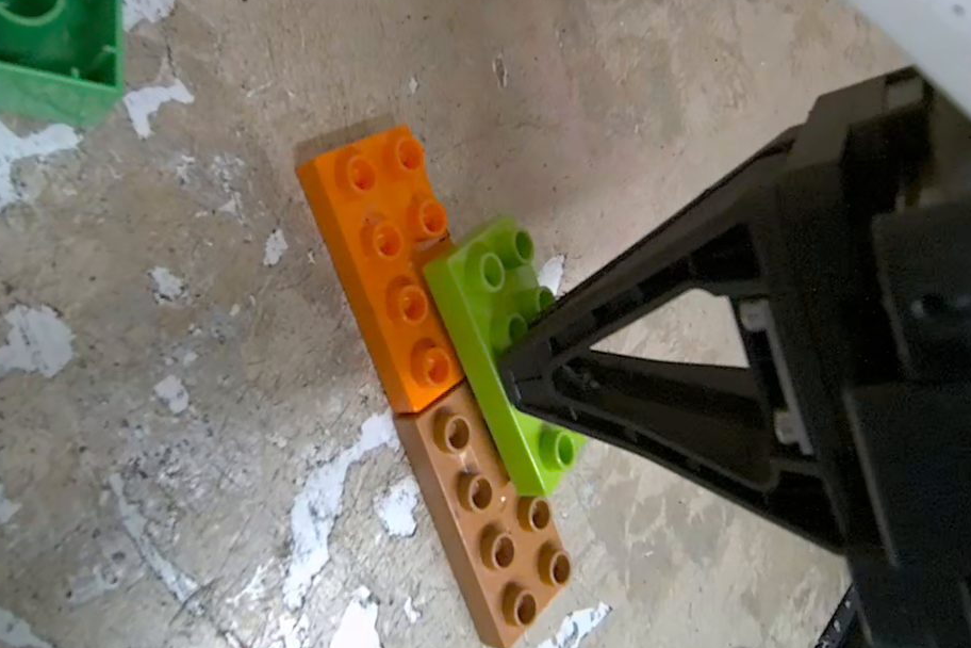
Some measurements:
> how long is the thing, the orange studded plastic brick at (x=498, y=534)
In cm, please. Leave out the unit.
6.4
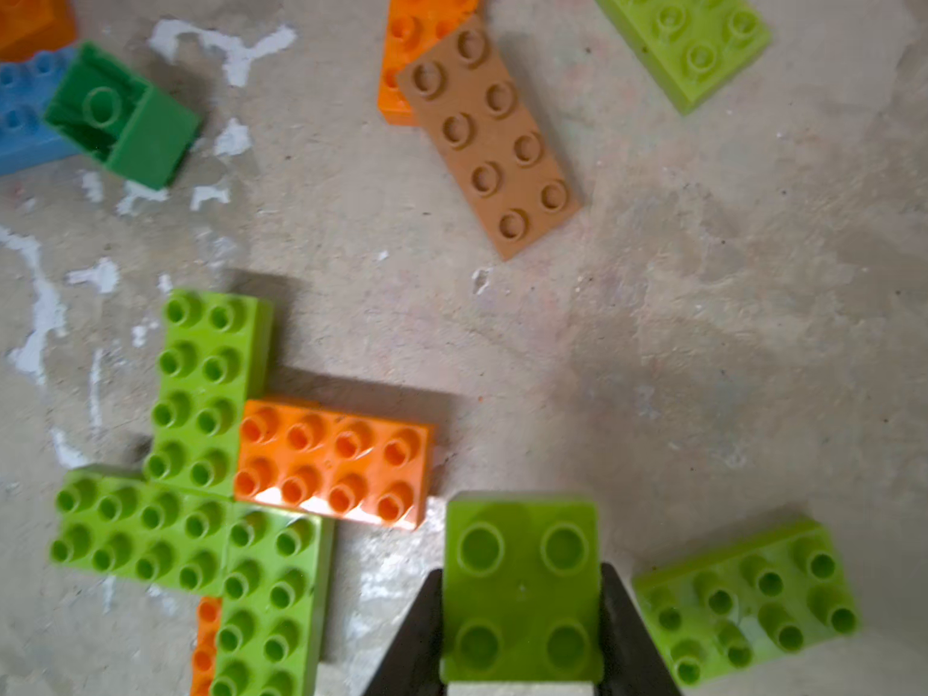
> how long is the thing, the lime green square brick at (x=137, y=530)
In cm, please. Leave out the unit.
5.8
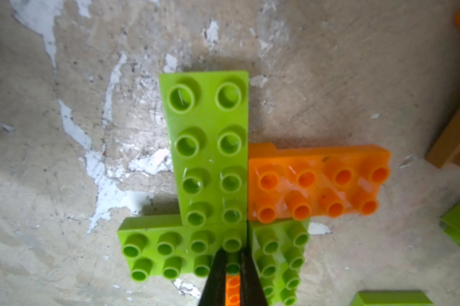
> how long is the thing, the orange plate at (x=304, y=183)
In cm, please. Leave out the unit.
6.0
